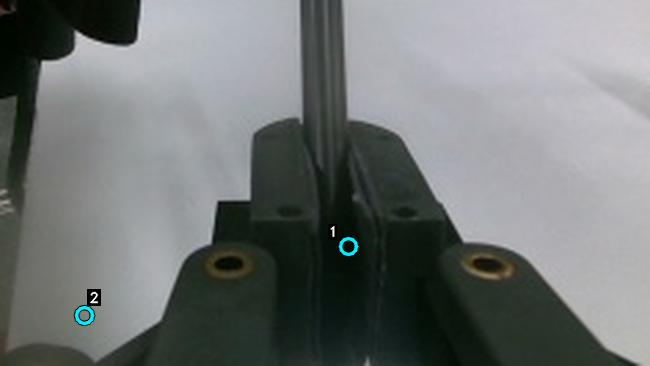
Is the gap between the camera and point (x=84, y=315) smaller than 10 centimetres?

nope

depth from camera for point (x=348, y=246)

8.7 centimetres

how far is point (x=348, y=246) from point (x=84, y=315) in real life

18.4 centimetres

